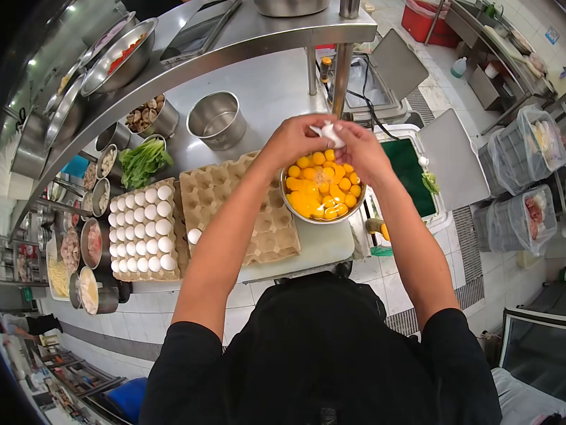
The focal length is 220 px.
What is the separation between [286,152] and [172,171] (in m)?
0.57

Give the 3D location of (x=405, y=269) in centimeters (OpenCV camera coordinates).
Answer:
(20.9, 10.0, 32.2)

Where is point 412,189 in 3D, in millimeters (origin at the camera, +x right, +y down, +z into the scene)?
(748, -133, 1097)

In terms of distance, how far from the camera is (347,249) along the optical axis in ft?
1.83

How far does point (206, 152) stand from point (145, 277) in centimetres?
47.0

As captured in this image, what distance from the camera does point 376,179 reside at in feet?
1.08

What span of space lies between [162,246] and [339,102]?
54.6cm

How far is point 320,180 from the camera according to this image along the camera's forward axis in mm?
493

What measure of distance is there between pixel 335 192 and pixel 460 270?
1533 mm

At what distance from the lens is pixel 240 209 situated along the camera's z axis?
33.4 cm

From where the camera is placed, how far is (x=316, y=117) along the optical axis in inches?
14.13

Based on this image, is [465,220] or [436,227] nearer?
[436,227]

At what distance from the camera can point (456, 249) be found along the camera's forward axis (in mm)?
1275

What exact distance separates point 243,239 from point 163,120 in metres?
0.68

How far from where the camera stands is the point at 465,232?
1303 millimetres

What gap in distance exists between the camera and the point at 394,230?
329mm

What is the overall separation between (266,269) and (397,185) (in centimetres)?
40.2

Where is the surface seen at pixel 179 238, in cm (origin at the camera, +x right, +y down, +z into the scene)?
(-30.7, 7.5, 58.8)

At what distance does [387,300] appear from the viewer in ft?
4.38
